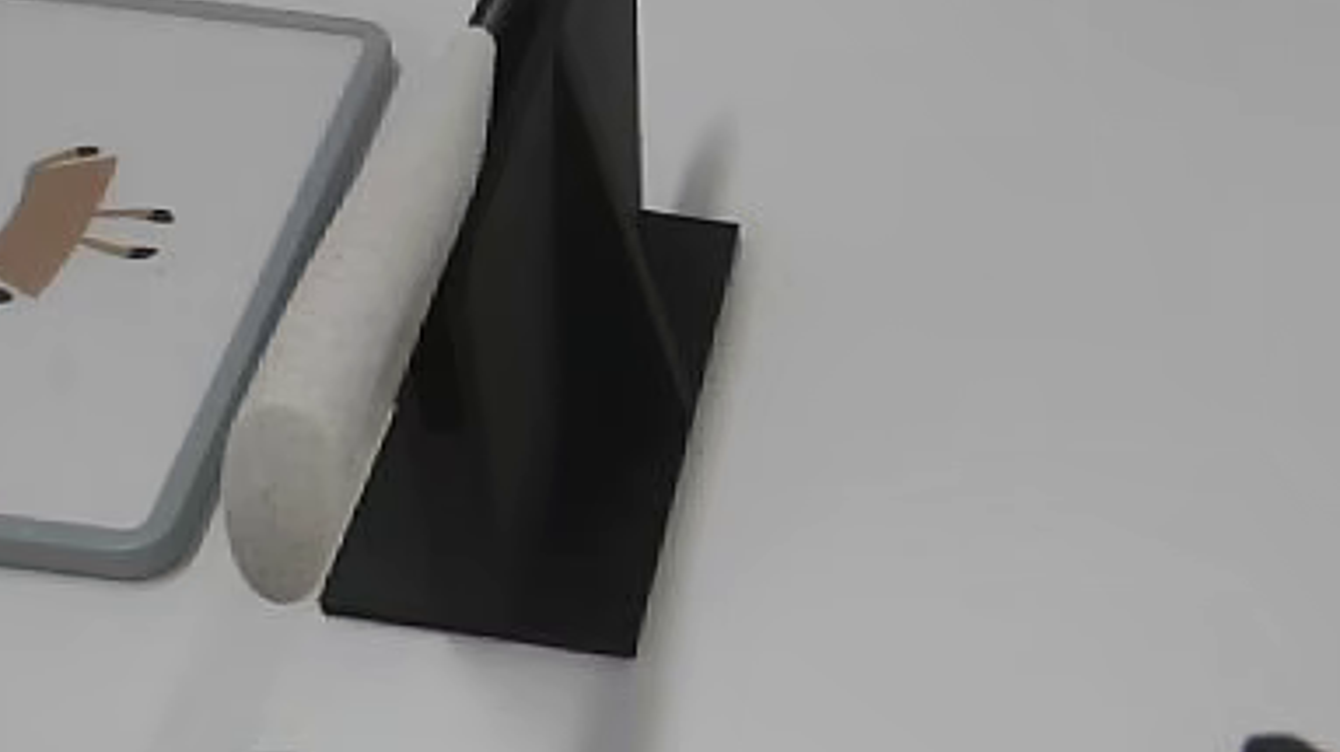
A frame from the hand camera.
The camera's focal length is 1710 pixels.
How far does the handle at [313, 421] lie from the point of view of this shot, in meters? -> 0.262 meters.
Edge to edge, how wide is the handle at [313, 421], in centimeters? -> My estimate is 2.0 centimeters.
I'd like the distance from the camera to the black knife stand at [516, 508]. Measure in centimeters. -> Around 39.4 centimeters.
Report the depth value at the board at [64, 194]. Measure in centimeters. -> Maybe 49.2 centimeters.
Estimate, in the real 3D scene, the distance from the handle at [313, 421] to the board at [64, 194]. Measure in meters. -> Around 0.278 meters.
